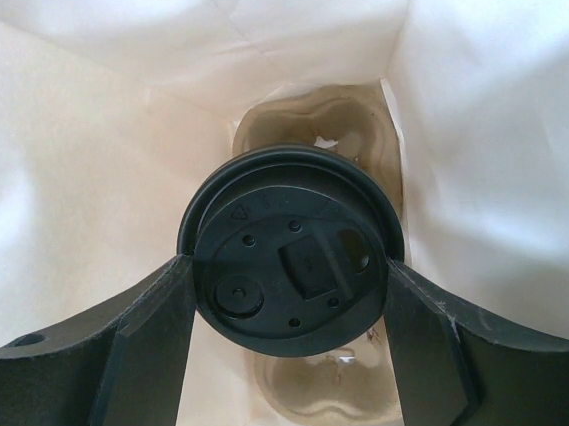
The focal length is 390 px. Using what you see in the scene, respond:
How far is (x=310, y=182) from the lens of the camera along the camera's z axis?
0.434ft

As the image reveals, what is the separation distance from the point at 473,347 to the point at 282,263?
76 millimetres

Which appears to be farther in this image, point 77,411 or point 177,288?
point 177,288

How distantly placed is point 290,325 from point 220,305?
0.027 metres

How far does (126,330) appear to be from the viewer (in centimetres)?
8.5

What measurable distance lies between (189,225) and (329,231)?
2.00 inches

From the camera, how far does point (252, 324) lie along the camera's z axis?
145mm

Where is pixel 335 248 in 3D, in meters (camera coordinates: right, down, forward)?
(0.018, 0.012, 0.136)

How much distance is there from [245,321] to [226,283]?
1.7 cm

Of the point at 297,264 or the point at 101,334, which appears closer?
the point at 101,334

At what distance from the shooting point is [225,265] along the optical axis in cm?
13.9

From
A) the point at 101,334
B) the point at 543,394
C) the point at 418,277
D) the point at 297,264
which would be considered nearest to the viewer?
the point at 543,394

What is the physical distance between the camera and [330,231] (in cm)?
13.4

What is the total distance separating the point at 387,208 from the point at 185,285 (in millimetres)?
74

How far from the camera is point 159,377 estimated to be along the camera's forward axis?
0.344 ft

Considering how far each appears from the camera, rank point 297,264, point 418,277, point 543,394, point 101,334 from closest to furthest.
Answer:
point 543,394 < point 101,334 < point 418,277 < point 297,264

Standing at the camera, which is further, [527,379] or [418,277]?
[418,277]

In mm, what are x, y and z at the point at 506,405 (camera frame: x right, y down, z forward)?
(36, 31, 61)

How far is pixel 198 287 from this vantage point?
0.463 feet

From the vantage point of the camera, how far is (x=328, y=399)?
209mm

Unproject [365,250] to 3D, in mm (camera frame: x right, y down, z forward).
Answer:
(28, 13, 135)

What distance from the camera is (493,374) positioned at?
0.213 feet
